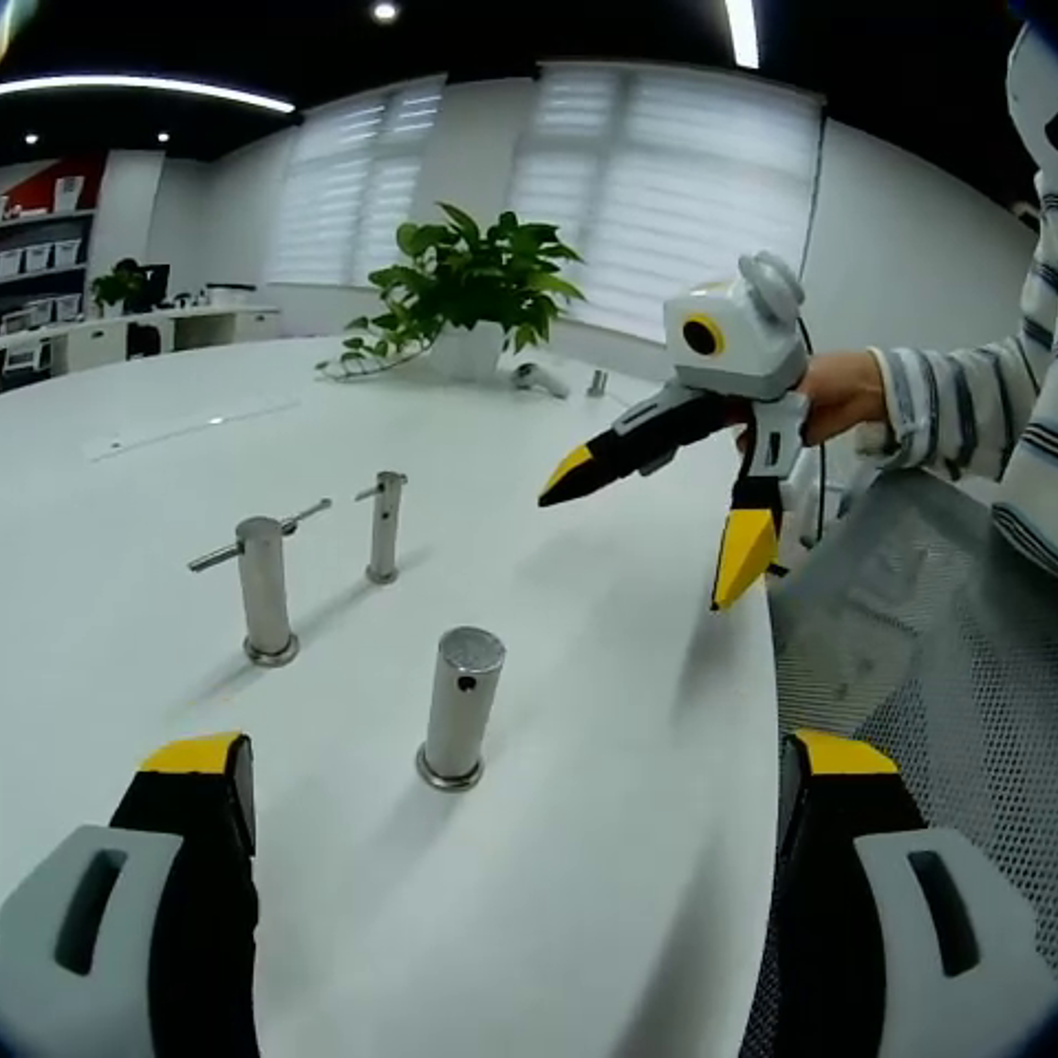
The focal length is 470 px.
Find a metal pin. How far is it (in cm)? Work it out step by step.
Pixel: (470, 651)
Edge pixels: (434, 703), (488, 714)
Span in the image = sqrt((488 - 434)^2 + (714 - 703)^2) = 55 px
Real span: about 1.7 cm
Depth = focal length * real span / span in the image = 470 * 1.7 / 55 = 14.5 cm
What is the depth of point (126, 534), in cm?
23.4
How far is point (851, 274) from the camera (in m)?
1.588
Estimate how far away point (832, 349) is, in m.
1.793
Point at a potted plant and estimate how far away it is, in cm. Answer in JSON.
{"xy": [470, 292], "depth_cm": 74.5}
